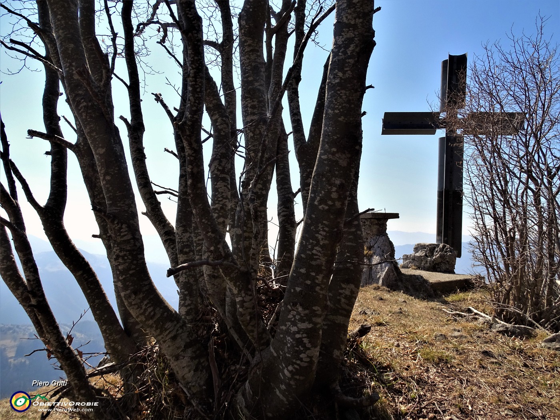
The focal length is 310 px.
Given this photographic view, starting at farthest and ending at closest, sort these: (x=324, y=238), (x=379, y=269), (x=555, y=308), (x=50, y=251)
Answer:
(x=50, y=251) > (x=379, y=269) > (x=555, y=308) > (x=324, y=238)

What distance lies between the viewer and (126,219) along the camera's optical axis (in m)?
2.34

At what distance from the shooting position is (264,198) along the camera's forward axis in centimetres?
262

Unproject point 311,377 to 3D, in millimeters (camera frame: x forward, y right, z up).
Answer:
(1976, 198, -1054)

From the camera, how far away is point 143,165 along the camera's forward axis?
3.07 m

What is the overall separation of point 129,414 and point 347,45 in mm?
3033

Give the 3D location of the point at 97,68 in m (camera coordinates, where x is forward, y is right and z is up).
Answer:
(3.00, -1.75, 1.36)

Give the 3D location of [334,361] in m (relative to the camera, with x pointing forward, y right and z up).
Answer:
(2.33, 0.41, -1.12)

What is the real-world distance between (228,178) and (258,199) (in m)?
0.38

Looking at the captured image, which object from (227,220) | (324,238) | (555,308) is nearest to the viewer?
(324,238)

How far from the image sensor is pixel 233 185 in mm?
3039

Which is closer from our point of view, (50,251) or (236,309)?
(236,309)

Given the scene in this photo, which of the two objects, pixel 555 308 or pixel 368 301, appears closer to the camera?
pixel 555 308

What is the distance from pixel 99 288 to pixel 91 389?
2.80 ft

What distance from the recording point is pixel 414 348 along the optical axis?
11.2 feet

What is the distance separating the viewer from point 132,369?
272cm

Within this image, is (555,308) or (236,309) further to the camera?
(555,308)

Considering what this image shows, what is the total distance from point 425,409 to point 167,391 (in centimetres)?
201

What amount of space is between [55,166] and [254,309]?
2.60 m

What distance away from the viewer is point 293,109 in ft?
11.4

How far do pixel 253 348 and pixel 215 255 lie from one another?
36.3 inches

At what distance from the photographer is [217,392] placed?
2201mm

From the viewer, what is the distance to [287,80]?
2074 millimetres
